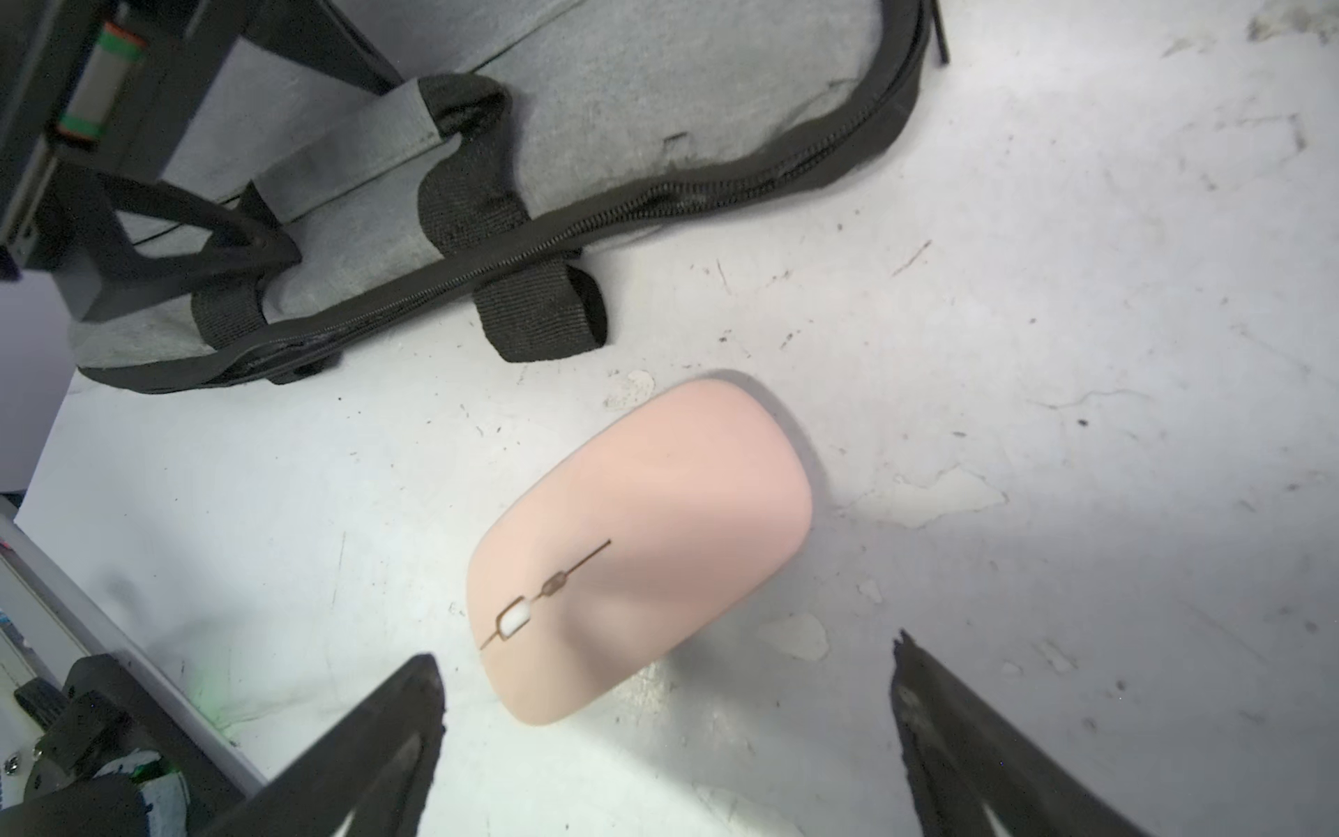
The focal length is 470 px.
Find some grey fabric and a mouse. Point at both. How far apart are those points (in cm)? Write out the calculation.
Grey fabric: pixel (383, 134), depth ≈ 16.6 cm
Mouse: pixel (667, 518), depth ≈ 13.0 cm
Offset across the image ≈ 15.5 cm
Depth offset = 16.6 - 13.0 = 3.6 cm
Total distance = √(offset across the image² + depth offset²) = √(15.5² + 3.6²) = 15.9 cm
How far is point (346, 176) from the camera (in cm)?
17.5
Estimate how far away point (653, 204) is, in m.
0.14
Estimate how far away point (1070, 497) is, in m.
0.11
